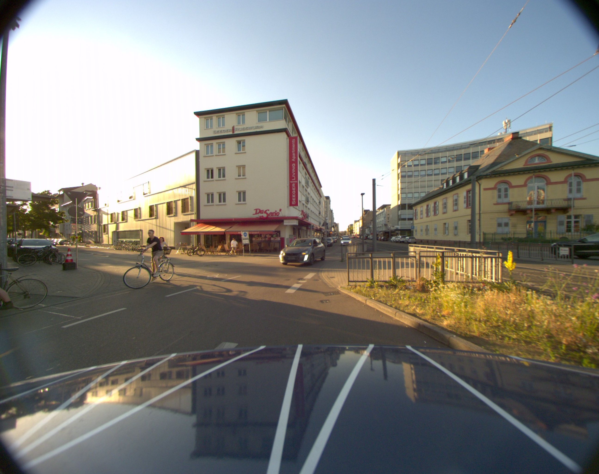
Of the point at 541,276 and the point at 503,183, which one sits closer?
the point at 541,276

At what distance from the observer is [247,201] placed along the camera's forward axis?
76.1ft

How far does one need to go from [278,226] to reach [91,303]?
1571 centimetres

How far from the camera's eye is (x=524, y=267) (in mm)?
10123

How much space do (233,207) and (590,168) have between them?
124 feet

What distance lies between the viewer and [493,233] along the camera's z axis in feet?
80.5

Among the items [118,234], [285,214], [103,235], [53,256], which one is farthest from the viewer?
[103,235]

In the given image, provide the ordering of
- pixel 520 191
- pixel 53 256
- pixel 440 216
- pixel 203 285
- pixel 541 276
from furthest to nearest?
1. pixel 440 216
2. pixel 520 191
3. pixel 53 256
4. pixel 541 276
5. pixel 203 285

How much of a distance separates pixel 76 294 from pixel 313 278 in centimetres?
768

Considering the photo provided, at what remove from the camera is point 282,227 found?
22.5 metres

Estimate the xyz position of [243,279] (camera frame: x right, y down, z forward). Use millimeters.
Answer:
(-2225, 1583, 8236)

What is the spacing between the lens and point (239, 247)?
70.6ft

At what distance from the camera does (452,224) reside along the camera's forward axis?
1317 inches

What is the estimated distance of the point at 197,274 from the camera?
961 cm

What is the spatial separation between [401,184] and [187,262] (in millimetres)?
64494

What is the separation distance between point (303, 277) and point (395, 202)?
69058 millimetres

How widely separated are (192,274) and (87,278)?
435 cm

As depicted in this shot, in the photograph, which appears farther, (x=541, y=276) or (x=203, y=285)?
(x=541, y=276)

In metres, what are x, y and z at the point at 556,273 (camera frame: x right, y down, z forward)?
(10.51, 1.42, 8.64)

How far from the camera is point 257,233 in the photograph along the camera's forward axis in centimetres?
1942

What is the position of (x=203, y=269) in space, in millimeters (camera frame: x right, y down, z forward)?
(-5278, 1609, 11354)

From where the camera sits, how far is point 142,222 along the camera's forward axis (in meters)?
33.3

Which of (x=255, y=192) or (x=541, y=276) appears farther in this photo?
(x=255, y=192)
